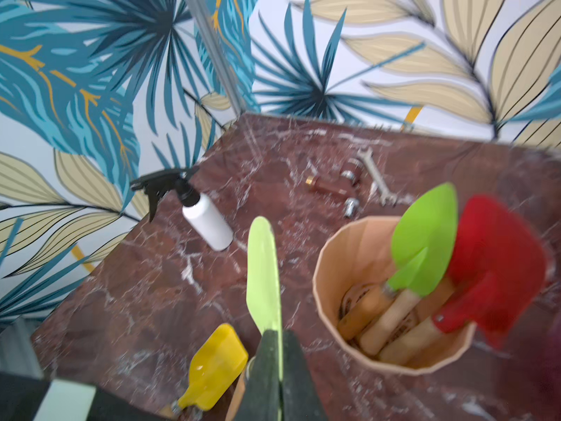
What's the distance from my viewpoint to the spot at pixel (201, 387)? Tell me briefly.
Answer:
Roughly 31.1 cm.
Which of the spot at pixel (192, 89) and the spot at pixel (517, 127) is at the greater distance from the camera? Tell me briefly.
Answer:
Probably the spot at pixel (192, 89).
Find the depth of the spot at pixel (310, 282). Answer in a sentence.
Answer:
The spot at pixel (310, 282) sits about 37.0 cm away.
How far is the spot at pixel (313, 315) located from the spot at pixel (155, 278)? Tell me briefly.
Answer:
approx 31.3 cm
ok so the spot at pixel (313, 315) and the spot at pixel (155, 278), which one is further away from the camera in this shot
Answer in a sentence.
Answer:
The spot at pixel (155, 278) is further.
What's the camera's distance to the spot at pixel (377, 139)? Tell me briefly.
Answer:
Depth: 51.5 cm.
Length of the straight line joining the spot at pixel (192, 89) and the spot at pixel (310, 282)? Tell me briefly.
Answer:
Roughly 58.8 cm in a straight line.
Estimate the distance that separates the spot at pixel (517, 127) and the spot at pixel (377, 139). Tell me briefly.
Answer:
23.2 cm
